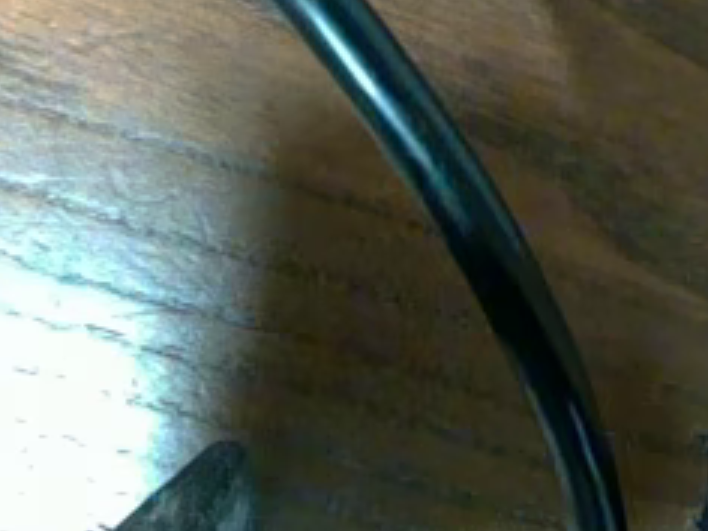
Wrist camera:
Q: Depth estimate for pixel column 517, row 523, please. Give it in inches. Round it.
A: 4 in.
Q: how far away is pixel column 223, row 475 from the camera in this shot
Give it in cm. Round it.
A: 9 cm.
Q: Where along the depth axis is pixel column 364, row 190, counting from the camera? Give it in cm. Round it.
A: About 10 cm from the camera.
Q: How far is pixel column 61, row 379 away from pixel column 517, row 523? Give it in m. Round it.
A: 0.05 m
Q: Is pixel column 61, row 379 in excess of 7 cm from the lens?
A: yes
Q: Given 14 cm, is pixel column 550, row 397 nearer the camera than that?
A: yes
